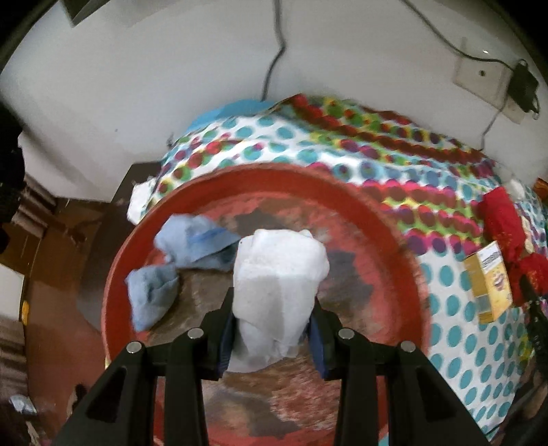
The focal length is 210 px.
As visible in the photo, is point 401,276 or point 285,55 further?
point 285,55

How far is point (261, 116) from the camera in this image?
0.266 m

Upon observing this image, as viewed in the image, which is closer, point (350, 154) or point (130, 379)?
point (130, 379)

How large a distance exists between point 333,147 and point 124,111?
1.615 feet

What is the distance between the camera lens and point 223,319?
85 mm

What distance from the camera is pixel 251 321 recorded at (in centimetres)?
8.5

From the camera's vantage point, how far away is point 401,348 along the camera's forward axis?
6.3cm

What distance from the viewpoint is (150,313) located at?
170mm

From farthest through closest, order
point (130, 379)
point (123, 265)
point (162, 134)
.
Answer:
point (162, 134) → point (123, 265) → point (130, 379)

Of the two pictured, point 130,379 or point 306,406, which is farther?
point 306,406

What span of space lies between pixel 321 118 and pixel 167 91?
300mm

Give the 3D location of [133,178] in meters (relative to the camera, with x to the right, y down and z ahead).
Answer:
(-0.415, -0.177, 0.523)

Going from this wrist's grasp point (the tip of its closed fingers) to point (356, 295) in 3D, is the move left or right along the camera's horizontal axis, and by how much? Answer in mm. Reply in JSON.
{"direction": "right", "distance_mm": 83}

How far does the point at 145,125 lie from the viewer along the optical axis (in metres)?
0.400

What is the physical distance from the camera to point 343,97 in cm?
26.2

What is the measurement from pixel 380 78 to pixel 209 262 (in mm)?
331

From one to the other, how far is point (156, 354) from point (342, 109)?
0.354m

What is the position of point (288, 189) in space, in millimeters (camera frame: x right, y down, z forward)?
(20, -52, 229)

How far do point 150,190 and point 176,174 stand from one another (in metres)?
0.292

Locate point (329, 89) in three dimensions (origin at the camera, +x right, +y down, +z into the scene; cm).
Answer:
(9.1, -22.6, 25.5)

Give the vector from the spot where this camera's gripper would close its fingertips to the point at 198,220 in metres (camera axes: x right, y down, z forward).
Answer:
(-0.062, -0.049, 0.046)

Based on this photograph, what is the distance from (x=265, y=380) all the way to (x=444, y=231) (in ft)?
0.852

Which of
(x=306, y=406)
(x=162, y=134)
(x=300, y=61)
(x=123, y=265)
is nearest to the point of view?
(x=306, y=406)

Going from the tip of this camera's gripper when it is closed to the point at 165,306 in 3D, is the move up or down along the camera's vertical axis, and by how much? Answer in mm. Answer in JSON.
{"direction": "down", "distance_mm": 35}

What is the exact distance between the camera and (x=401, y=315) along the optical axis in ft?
0.530

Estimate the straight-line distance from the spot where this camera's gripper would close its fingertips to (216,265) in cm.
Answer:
7.4

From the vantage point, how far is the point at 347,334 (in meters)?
0.075
